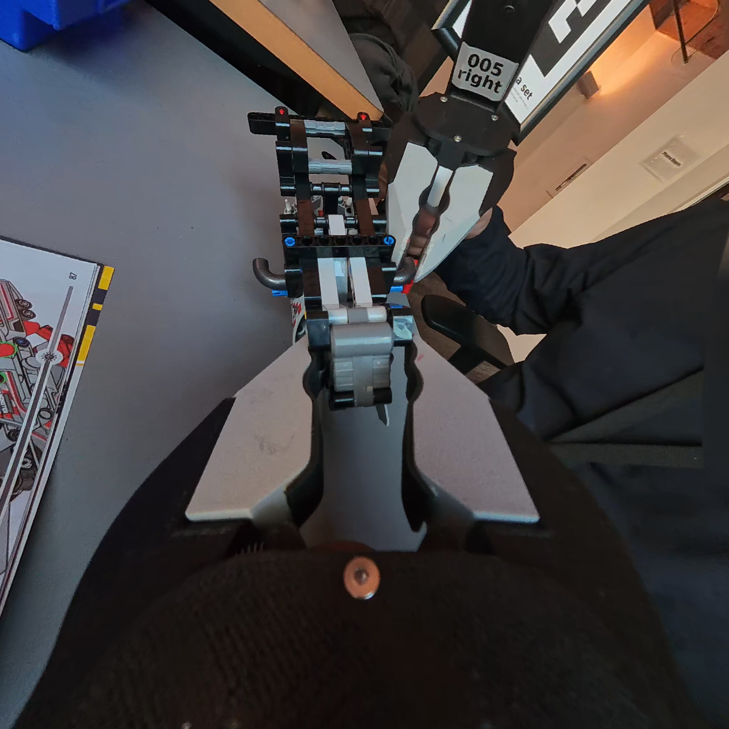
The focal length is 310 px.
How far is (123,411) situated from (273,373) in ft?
0.240

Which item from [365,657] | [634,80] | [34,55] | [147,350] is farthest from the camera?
[634,80]

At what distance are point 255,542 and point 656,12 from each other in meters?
6.900

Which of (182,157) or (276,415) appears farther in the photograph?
(182,157)

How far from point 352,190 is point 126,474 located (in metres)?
0.172

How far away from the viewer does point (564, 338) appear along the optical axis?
36.1 cm

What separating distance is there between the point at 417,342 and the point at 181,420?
0.109 metres

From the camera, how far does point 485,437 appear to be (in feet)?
0.263

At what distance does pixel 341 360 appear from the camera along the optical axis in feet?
0.395

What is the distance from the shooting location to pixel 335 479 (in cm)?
16.8

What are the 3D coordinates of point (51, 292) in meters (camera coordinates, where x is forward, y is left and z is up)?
(0.131, 0.134, 0.031)

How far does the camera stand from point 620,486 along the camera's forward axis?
0.271 m

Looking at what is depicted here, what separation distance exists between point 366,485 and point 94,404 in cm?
13.4

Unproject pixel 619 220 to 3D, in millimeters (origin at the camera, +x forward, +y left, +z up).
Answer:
(2302, -1916, 1084)

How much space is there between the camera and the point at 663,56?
12.339ft

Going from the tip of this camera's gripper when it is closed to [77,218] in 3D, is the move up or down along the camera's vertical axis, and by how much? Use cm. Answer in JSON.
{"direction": "up", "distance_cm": 5.9}

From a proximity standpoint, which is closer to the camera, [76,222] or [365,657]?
[365,657]

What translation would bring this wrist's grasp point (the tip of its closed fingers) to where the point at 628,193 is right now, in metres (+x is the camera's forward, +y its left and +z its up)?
(2.118, -1.963, 1.252)

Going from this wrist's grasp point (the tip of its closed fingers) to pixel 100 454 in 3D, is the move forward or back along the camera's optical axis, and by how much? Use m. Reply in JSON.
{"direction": "back", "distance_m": 0.039}

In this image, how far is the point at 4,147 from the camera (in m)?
0.151

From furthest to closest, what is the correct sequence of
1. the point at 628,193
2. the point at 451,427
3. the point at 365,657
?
the point at 628,193 → the point at 451,427 → the point at 365,657

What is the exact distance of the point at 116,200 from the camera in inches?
6.86

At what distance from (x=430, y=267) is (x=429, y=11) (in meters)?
1.362

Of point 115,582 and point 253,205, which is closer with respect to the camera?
point 115,582

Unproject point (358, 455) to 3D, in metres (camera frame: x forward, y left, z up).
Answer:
(0.187, 0.004, -0.056)

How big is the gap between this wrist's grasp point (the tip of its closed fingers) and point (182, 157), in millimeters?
208

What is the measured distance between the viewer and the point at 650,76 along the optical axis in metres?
3.791
